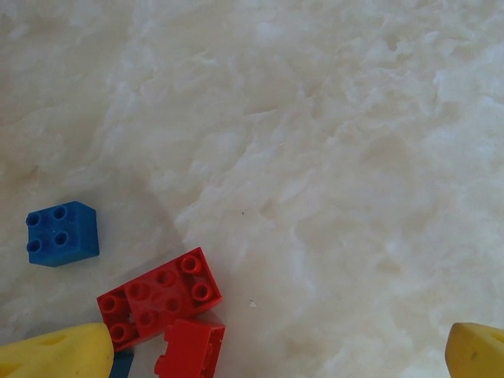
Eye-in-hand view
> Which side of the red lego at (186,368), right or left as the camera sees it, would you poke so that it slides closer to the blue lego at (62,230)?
right
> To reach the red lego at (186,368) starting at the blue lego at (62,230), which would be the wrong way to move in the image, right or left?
left
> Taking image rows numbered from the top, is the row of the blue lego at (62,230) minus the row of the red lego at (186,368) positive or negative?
negative
